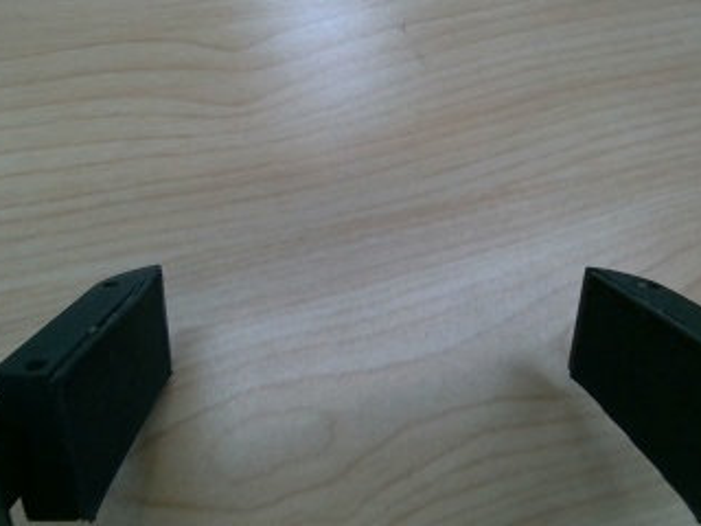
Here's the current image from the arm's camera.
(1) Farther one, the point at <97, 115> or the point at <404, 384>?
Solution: point at <97, 115>
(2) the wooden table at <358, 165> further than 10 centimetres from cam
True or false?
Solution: true
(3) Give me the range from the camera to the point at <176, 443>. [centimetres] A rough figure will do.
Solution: 9
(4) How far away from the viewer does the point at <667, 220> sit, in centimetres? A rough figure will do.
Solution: 13
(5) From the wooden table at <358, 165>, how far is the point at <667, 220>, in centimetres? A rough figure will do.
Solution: 8
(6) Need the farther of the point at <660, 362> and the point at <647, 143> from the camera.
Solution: point at <647, 143>
